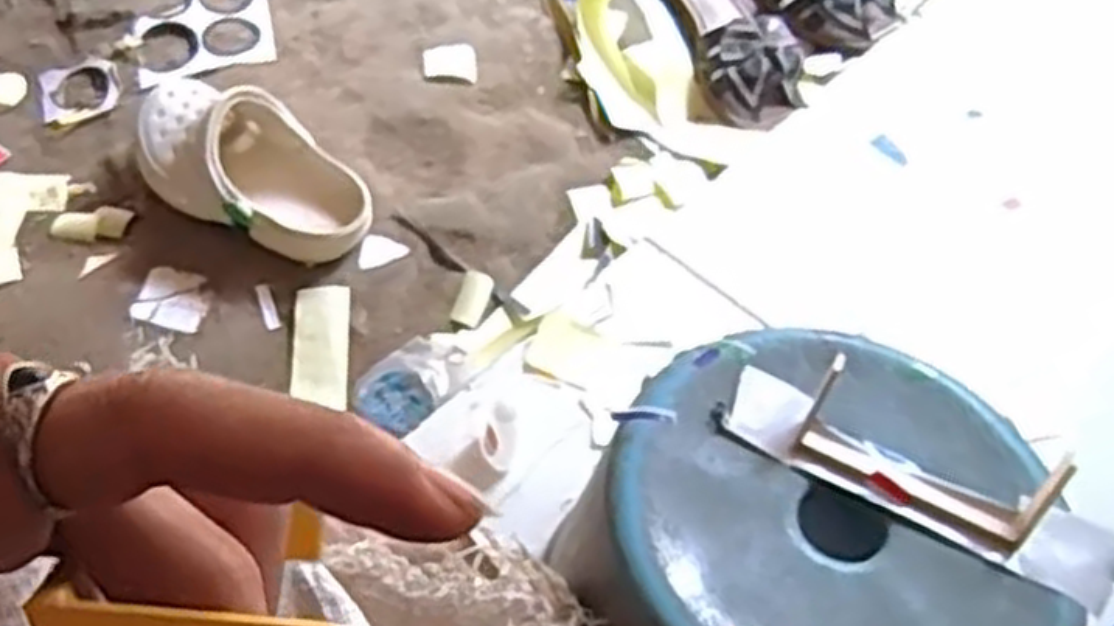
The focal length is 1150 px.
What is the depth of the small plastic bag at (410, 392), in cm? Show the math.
Endpoints: (362, 416), (453, 335)
True size ≈ 9.5 cm
Size in pixels = √((453 − 362)² + (416 − 335)²) = 122 px
Depth = focal length × true size / size in pixels = 1150 × 9.5 / 122 = 89.5 cm
